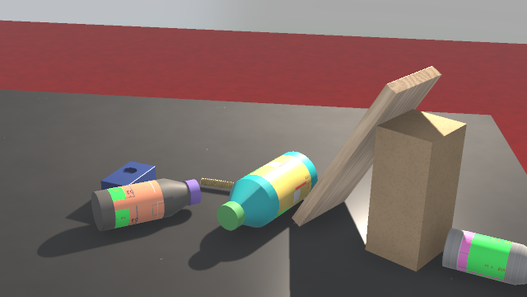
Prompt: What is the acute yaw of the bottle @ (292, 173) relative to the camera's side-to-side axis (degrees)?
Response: 55

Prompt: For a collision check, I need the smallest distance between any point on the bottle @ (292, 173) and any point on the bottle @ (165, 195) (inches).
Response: 1.5

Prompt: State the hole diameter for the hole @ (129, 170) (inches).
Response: 0.7

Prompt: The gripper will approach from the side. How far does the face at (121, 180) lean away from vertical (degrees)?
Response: 89

